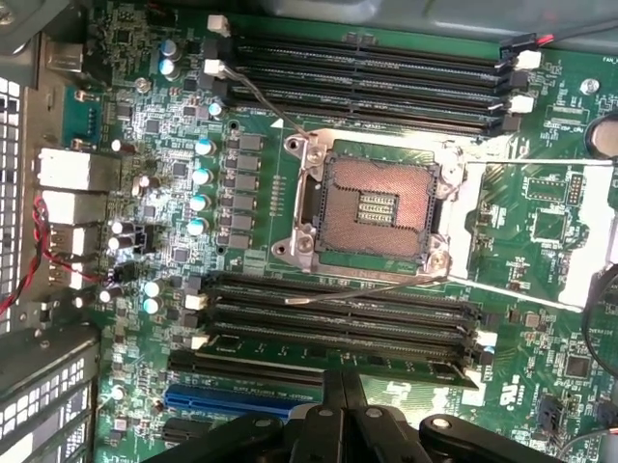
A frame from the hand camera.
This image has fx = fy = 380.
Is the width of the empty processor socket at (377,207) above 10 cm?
Nope
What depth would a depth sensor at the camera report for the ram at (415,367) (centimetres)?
19.3
